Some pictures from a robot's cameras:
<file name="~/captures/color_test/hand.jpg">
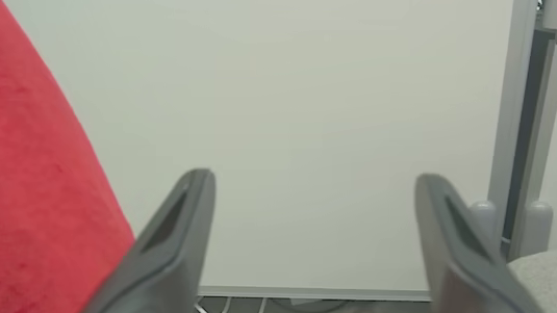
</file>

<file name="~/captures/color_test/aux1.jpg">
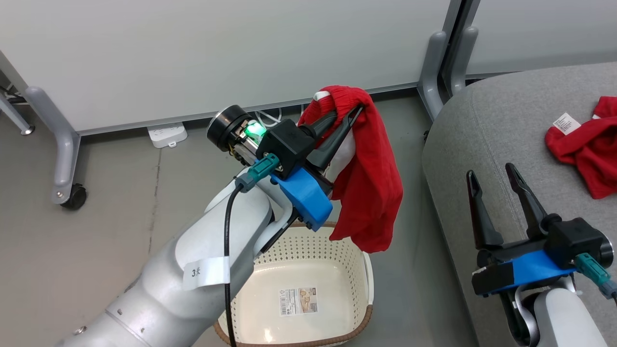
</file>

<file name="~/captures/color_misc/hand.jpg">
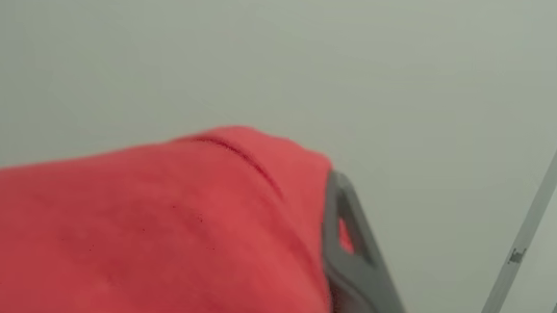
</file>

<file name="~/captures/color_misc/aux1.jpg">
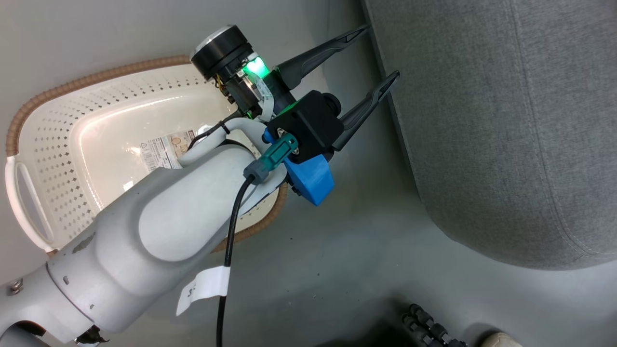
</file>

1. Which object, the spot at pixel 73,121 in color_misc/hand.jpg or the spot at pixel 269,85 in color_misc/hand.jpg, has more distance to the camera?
the spot at pixel 269,85 in color_misc/hand.jpg
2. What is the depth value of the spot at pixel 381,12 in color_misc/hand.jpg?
70.2 centimeters
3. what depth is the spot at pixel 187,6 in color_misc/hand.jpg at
56.2 centimeters
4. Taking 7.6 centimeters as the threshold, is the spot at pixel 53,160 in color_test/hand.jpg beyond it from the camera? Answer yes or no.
yes
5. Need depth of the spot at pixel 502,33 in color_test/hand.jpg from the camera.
61.9 centimeters
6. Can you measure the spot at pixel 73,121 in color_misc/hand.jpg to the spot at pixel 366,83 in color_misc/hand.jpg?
39.4 centimeters
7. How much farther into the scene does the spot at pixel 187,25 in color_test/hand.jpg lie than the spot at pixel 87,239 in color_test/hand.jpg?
49.5 centimeters
